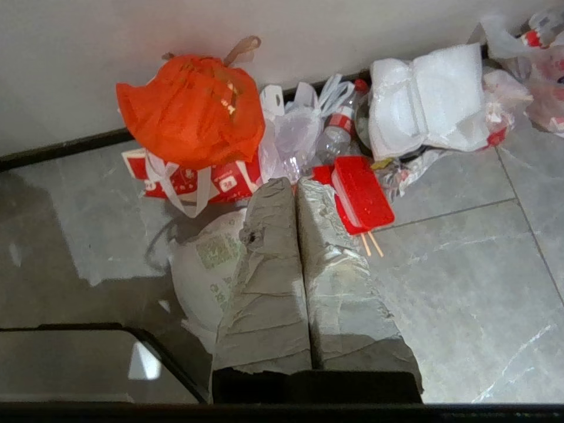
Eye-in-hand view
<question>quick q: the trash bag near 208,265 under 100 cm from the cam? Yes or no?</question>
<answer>Yes</answer>
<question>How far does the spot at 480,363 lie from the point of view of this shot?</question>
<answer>78.5 cm.</answer>
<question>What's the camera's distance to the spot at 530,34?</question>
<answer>85.3 cm, roughly.</answer>
